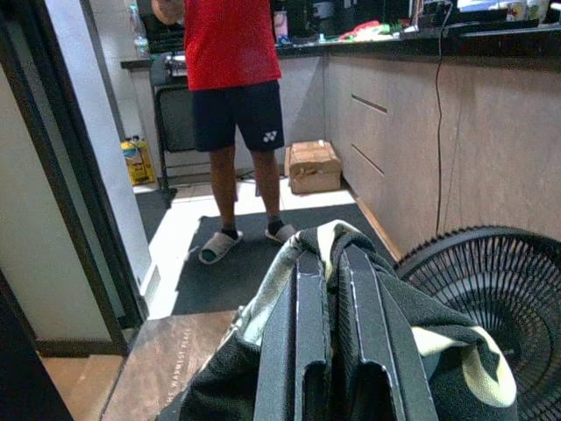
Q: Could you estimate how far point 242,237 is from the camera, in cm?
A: 162.9 centimeters
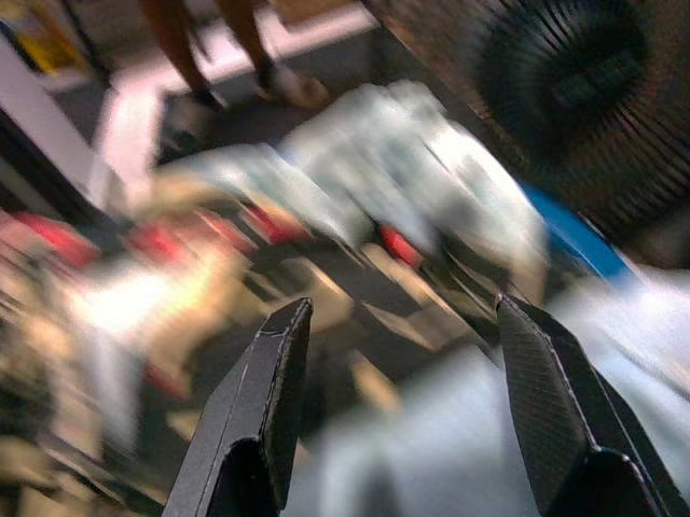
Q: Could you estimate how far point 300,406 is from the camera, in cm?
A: 9.5 centimeters
